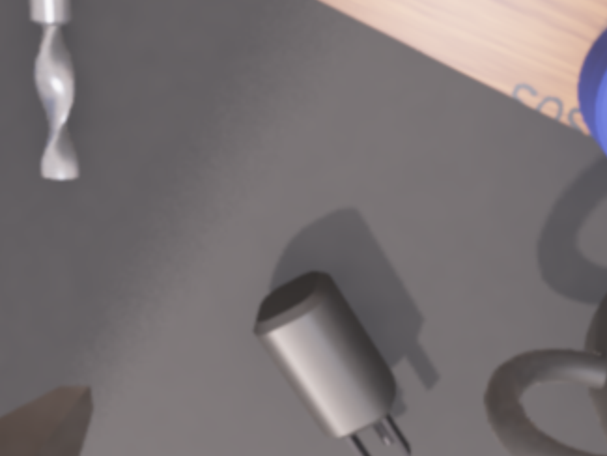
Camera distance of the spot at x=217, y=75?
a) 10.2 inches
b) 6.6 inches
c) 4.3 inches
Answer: a
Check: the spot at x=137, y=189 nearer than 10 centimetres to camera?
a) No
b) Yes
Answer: a
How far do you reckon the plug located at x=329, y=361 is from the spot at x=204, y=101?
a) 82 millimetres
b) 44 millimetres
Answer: a
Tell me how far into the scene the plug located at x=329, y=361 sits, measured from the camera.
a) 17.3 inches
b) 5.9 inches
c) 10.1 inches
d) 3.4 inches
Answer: c
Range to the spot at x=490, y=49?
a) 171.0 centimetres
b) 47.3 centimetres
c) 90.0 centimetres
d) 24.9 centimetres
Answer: d
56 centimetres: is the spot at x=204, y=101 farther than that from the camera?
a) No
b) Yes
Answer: a
